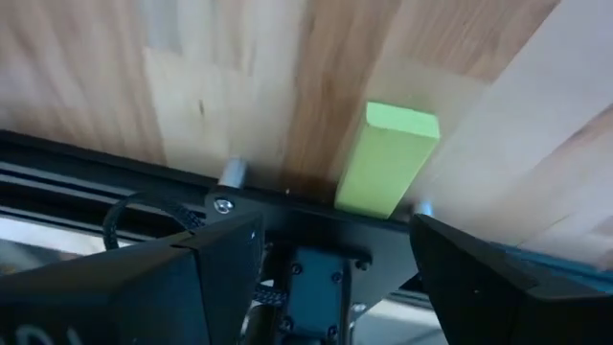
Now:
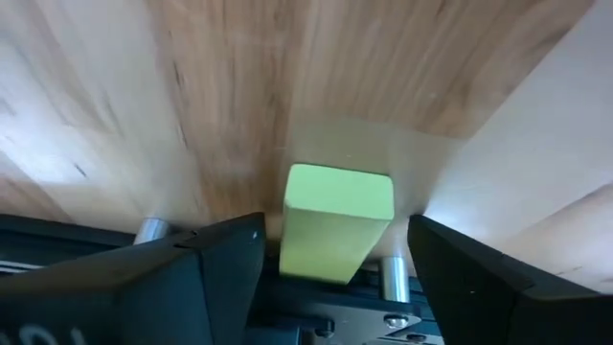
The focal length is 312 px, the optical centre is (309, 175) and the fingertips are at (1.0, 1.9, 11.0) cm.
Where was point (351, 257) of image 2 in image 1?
[395, 188]
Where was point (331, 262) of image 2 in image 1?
[379, 193]
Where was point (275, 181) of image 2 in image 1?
[349, 118]
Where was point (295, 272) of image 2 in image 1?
[350, 203]
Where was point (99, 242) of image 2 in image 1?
[188, 182]
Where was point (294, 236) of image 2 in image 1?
[359, 161]
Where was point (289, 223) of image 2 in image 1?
[360, 146]
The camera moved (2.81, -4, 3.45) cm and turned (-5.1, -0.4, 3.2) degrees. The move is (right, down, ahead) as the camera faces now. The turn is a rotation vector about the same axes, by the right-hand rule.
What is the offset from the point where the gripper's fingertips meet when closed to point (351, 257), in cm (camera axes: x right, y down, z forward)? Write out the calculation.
Match in image 1: (395, 188)
Lens distortion: small
With the camera's turn undone = (395, 188) rotated by (5.1, 0.4, -3.2) degrees = (397, 155)
Disparity in y = 155 − 257 = -102 px
Pixels from centre = 155 − 175 = -20 px
Depth = (focal length × move down − pixels from centre × move ahead) ÷ disparity = (312 × (-4) − (-20) × 3.45) ÷ (-102) = (-1248 − (-69)) ÷ (-102) = -1179 ÷ (-102) = 11.6 cm
Right of the camera = (x − centre x) × depth ÷ focal length = (351 − 309) × 11.6 ÷ 312 = 1.6 cm
Down from the camera = (y − centre y) × depth ÷ focal length = (257 − 175) × 11.6 ÷ 312 = 3.0 cm
Offset = (right, down, depth) − fingertips = (1.6, 3.0, 11.6) − (1.0, 1.9, 11.0) = (0.6, 1.1, 0.6) cm
Between the fingers? maybe
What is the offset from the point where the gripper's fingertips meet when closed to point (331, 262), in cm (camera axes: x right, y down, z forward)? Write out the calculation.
Match in image 1: (379, 193)
Lens distortion: small
With the camera's turn undone = (379, 193) rotated by (5.1, 0.4, -3.2) degrees = (381, 161)
Disparity in y = 161 − 262 = -101 px
Pixels from centre = 161 − 175 = -14 px
Depth = (focal length × move down − pixels from centre × move ahead) ÷ disparity = (312 × (-4) − (-14) × 3.45) ÷ (-101) = (-1248 − (-48.3)) ÷ (-101) = -1199.7 ÷ (-101) = 11.9 cm
Right of the camera = (x − centre x) × depth ÷ focal length = (331 − 309) × 11.9 ÷ 312 = 0.8 cm
Down from the camera = (y − centre y) × depth ÷ focal length = (262 − 175) × 11.9 ÷ 312 = 3.3 cm
Offset = (right, down, depth) − fingertips = (0.8, 3.3, 11.9) − (1.0, 1.9, 11.0) = (-0.2, 1.4, 0.9) cm
Between the fingers? maybe
